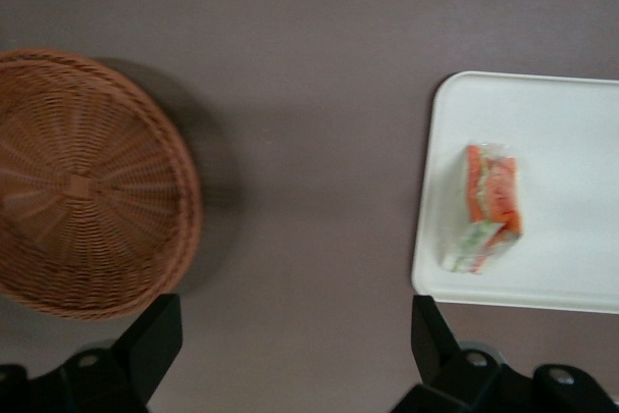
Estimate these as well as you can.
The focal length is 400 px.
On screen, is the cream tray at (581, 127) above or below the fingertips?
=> above
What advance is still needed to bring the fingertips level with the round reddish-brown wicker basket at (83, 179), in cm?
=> 28.2cm
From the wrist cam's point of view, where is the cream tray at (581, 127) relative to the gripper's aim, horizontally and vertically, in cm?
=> right by 28.1cm, up by 5.7cm
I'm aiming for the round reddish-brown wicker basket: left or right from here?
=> left
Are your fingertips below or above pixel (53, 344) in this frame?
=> above
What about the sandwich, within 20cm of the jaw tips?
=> nope
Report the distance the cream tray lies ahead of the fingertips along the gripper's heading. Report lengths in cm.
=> 26.5cm
